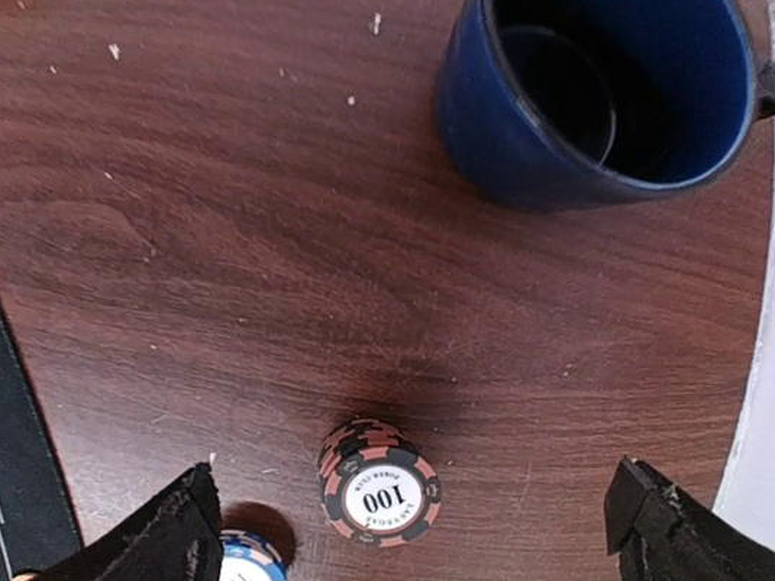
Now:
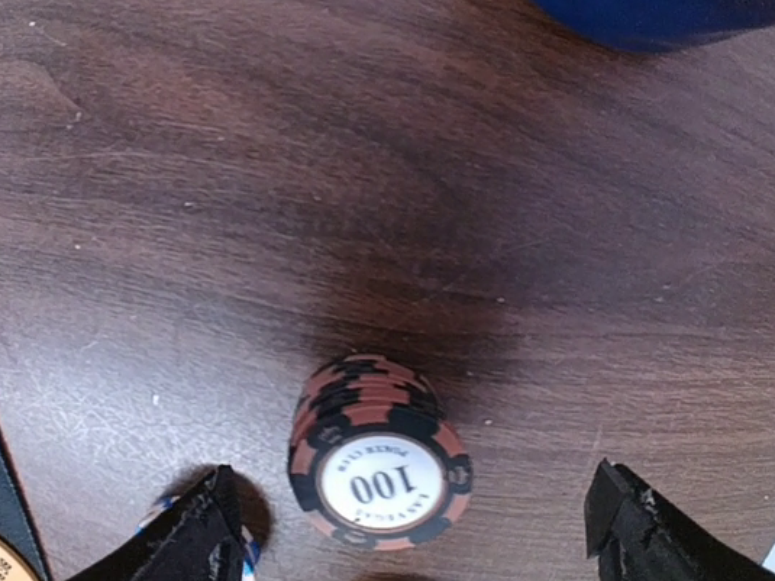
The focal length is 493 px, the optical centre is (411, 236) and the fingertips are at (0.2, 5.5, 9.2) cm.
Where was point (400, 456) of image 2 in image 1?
[395, 479]
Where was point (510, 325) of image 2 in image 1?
[461, 396]
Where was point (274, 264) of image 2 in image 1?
[303, 360]
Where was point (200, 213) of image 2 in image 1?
[250, 326]
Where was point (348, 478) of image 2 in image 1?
[362, 495]
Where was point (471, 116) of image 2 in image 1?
[431, 261]
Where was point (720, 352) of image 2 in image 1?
[617, 408]
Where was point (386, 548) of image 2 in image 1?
[387, 545]
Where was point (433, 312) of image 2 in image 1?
[409, 389]
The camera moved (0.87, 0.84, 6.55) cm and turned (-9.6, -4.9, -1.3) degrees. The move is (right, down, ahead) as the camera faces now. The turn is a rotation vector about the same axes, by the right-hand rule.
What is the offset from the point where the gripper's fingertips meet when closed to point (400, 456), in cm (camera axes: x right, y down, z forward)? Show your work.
In image 1: (395, 479)
Lens distortion: too large to triangulate
Depth ≈ 9.6 cm
Right of the camera ≈ -0.2 cm
Down from the camera ≈ 4.6 cm
From the fingertips = (right, down, depth) − fingertips = (-0.2, 4.6, 9.6) − (0.2, 5.5, 9.2) = (-0.4, -0.9, 0.4) cm
Would closing now pinch that exact spot? maybe
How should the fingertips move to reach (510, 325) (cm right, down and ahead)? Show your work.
In image 1: (461, 396)
Lens distortion: too large to triangulate
Depth ≈ 12.5 cm
Right of the camera = (x − centre x) × depth / focal length = (510 − 411) × 12.5 / 493 = 2.5 cm
Down from the camera = (y − centre y) × depth / focal length = (325 − 236) × 12.5 / 493 = 2.3 cm
From the fingertips = (right, down, depth) − fingertips = (2.5, 2.3, 12.5) − (0.2, 5.5, 9.2) = (2.3, -3.2, 3.3) cm
Would closing now pinch that exact spot? no
